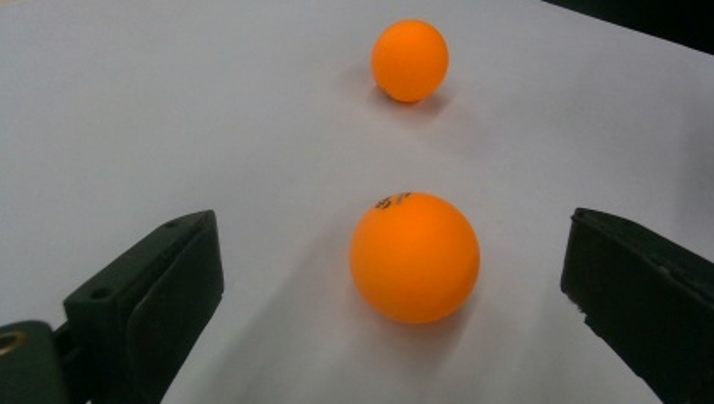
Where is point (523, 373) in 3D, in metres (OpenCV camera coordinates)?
(0.053, 0.055, 0.118)

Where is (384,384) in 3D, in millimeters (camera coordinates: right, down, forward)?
(8, 55, 112)

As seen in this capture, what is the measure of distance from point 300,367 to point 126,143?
127 mm

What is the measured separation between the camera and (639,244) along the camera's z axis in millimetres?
66

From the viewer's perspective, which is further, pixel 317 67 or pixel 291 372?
pixel 317 67

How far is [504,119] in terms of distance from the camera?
0.670 ft

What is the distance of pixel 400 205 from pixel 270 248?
0.056 metres

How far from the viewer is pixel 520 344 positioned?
4.89 inches

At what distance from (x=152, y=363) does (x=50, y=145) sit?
14.9cm

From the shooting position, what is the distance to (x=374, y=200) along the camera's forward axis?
0.158m

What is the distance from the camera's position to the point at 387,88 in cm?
19.1

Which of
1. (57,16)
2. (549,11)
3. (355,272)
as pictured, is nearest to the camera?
(355,272)

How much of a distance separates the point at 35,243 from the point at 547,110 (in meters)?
0.248

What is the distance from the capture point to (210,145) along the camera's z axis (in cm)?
17.0

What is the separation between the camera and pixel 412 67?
180mm

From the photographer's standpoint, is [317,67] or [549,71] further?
[549,71]

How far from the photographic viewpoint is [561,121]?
20.8cm

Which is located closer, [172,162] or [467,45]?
[172,162]

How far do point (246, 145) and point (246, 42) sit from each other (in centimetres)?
9.6

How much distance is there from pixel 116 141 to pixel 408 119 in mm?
140

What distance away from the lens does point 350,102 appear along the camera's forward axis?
20.1 centimetres

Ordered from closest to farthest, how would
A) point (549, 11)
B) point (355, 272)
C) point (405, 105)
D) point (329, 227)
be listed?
point (355, 272) < point (329, 227) < point (405, 105) < point (549, 11)

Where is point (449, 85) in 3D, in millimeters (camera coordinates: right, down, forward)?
(55, -70, 222)
